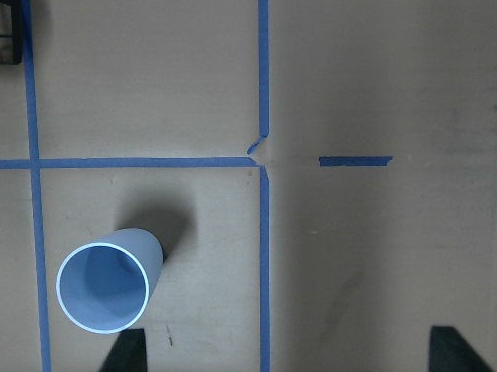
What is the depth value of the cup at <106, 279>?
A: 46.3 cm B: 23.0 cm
A

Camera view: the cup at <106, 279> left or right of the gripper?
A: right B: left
B

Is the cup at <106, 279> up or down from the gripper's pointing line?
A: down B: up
A

